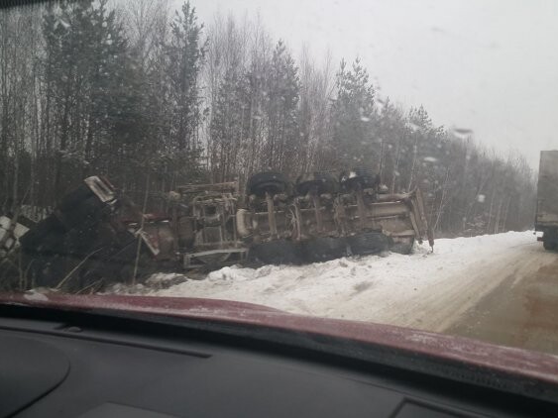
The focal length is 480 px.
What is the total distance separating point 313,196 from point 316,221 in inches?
26.4

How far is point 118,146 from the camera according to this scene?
18082 mm

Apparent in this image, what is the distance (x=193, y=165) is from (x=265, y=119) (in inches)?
238

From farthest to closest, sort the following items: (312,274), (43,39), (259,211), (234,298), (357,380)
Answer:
(43,39)
(259,211)
(312,274)
(234,298)
(357,380)

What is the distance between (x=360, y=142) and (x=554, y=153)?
39.3 ft

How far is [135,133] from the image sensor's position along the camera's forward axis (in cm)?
1824

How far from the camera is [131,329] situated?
3.11 metres

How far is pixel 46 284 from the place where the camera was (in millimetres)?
9063

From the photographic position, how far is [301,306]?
765 cm

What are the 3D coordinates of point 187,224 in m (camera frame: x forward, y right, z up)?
(11.38, -2.11, -0.36)

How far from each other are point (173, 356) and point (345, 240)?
9.81 metres

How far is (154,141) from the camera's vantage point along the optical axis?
1896 cm

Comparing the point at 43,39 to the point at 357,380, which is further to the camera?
the point at 43,39

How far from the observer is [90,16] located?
17021mm

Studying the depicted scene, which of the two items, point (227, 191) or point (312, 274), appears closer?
point (312, 274)

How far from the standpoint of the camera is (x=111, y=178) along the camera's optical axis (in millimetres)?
18145

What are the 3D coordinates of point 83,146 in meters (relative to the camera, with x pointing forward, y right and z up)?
(17.92, -7.05, 2.28)

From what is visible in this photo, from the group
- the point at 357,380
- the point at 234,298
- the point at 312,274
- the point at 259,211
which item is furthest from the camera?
the point at 259,211

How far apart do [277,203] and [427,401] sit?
10.5m

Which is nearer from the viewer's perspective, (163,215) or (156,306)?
(156,306)

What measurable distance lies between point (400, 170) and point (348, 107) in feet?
25.2

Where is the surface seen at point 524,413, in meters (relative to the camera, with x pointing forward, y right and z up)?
(1.80, 0.95, -0.79)

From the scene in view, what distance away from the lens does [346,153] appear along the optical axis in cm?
2707
